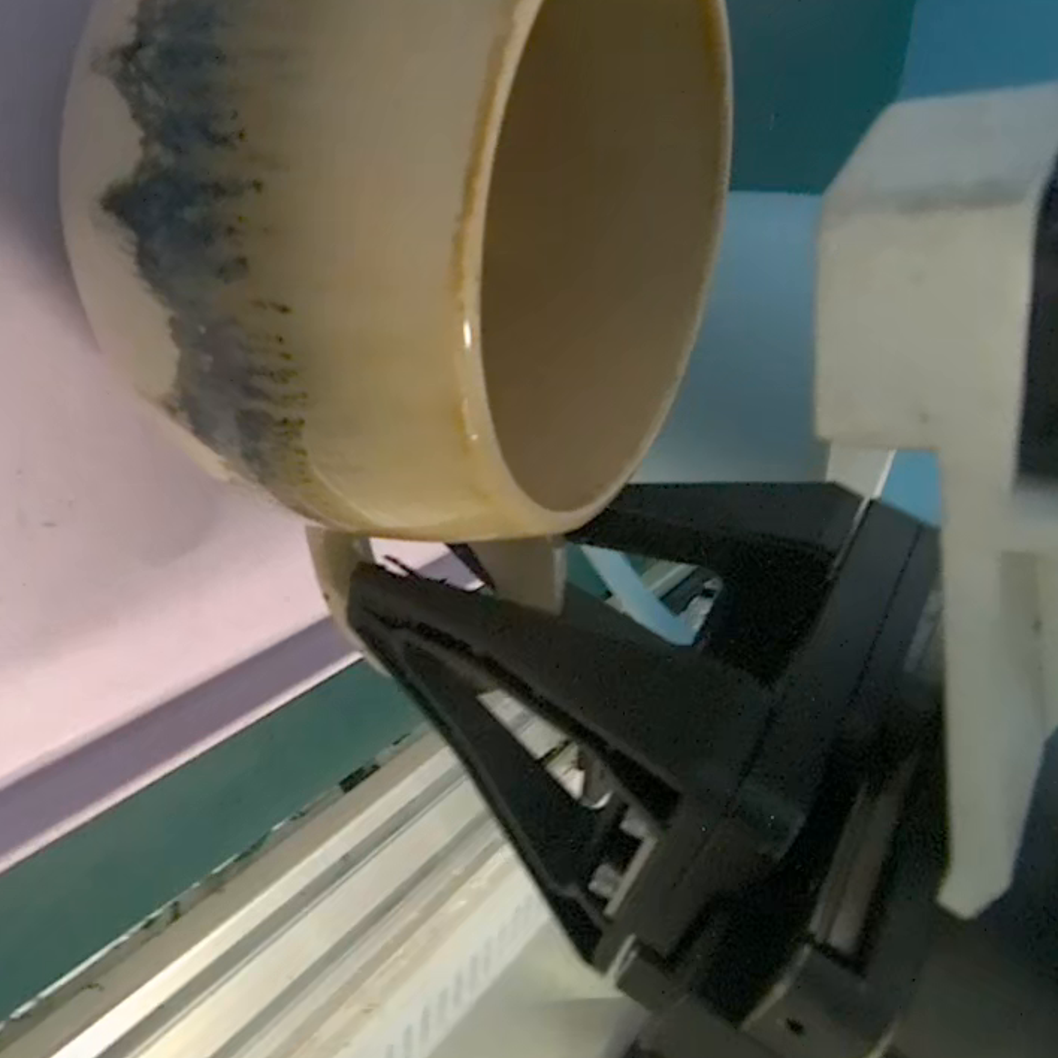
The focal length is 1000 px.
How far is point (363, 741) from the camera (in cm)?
29.2
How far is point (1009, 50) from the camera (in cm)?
57.7
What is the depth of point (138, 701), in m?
0.212
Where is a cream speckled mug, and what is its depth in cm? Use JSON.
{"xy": [398, 100], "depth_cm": 11.8}
